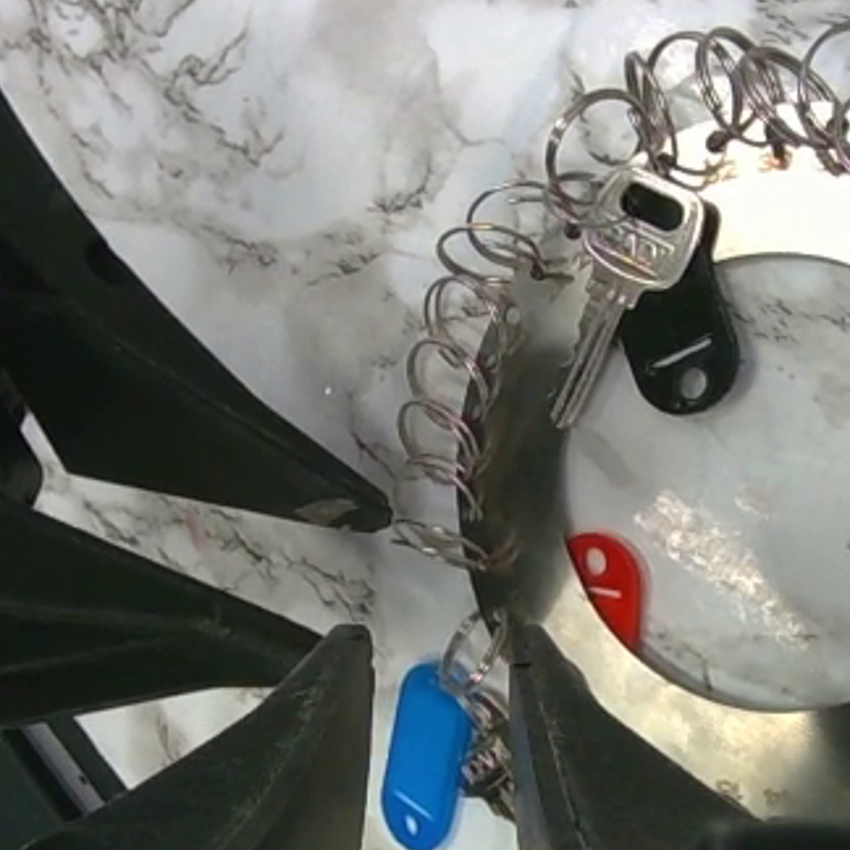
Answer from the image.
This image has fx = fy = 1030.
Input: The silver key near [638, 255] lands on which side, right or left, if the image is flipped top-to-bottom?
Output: Right
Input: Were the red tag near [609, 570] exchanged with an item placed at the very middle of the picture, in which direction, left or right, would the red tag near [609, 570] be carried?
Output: Left
